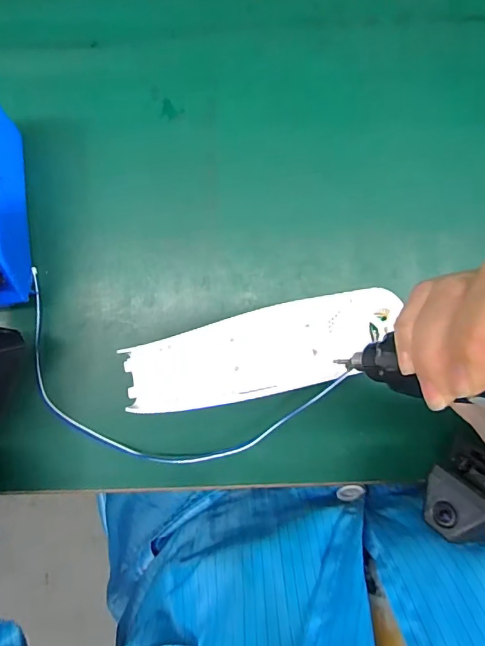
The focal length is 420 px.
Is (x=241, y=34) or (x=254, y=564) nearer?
(x=254, y=564)

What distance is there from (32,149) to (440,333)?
297 millimetres

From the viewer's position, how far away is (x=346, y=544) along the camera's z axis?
261 mm

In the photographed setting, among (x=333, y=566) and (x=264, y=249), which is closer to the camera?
(x=333, y=566)

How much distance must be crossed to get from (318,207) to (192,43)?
0.533 ft

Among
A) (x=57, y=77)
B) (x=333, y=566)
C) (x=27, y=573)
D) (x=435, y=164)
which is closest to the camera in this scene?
(x=333, y=566)

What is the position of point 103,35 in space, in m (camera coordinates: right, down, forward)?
(-0.109, -0.226, 0.298)

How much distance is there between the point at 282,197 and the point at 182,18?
0.165 meters

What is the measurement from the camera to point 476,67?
1.064 ft

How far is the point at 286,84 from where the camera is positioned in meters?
0.304

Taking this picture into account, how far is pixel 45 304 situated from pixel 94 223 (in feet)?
0.225

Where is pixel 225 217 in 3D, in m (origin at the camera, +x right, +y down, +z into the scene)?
(-0.013, -0.081, 0.309)

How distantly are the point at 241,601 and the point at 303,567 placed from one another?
36 millimetres

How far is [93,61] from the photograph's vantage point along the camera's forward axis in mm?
297

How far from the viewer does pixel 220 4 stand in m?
0.306

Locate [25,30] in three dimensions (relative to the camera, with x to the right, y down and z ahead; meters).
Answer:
(-0.169, -0.228, 0.290)

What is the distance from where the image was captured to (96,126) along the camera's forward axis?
0.981ft

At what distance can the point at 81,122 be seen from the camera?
0.298 m

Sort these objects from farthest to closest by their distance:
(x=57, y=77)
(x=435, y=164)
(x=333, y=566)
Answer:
(x=435, y=164)
(x=57, y=77)
(x=333, y=566)

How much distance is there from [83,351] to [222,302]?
10.6cm

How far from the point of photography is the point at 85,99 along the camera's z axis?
0.298 m

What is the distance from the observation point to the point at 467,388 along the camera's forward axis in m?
0.153
